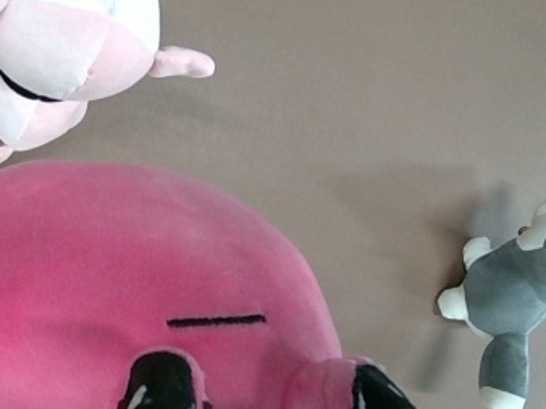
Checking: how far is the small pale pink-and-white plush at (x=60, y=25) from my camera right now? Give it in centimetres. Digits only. 32.0
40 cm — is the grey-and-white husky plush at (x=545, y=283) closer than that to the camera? no
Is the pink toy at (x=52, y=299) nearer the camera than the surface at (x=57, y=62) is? yes
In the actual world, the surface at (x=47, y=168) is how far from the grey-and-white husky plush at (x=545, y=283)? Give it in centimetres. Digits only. 66.4
